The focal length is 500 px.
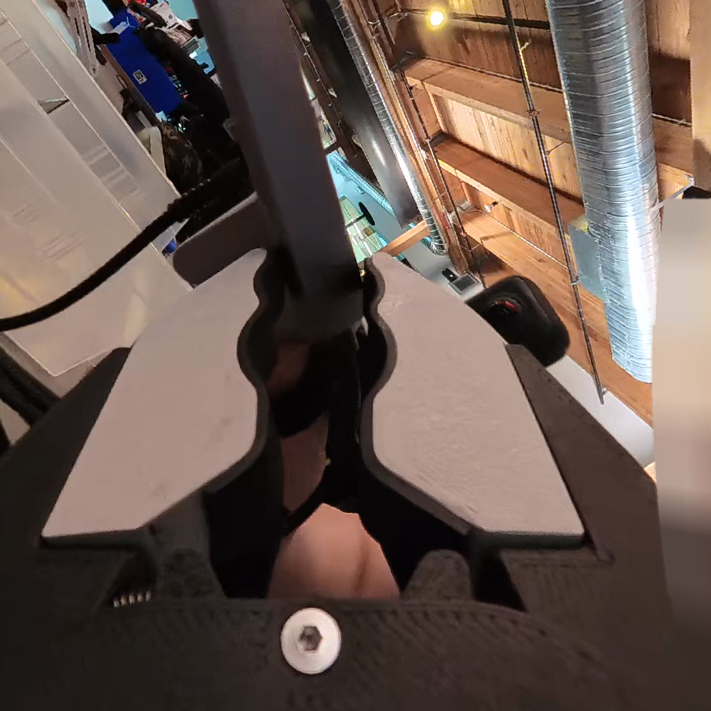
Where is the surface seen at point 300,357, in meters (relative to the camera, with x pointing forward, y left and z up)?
(0.163, 0.019, 0.000)

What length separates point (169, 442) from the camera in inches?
2.98

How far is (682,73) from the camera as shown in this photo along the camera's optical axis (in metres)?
3.069

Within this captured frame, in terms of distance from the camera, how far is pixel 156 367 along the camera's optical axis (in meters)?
0.088

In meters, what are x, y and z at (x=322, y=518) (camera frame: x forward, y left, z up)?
(0.296, 0.020, -0.089)

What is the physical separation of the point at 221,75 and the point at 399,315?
0.218ft

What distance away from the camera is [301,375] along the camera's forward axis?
16.6 centimetres

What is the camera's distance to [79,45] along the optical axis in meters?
0.895

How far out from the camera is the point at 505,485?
0.240 feet

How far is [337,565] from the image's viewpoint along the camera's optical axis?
30.5cm

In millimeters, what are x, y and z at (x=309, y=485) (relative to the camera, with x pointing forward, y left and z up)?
(209, 20, -50)

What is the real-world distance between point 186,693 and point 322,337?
0.098 meters

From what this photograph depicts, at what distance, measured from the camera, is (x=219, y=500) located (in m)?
0.070

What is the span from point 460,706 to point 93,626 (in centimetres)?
3.6

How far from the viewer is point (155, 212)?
1.450 feet
